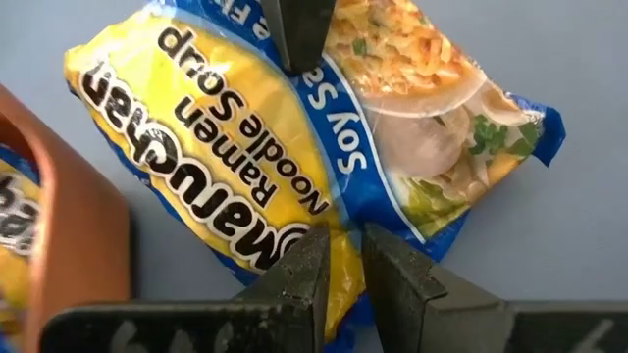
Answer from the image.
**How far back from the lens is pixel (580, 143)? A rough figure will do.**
about 11 cm

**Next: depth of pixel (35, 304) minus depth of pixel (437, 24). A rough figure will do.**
about -7 cm

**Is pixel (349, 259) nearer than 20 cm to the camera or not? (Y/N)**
Y

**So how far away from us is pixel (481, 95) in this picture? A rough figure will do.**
about 10 cm

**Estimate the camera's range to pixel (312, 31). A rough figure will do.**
about 9 cm

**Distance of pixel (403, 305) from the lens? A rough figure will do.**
about 7 cm

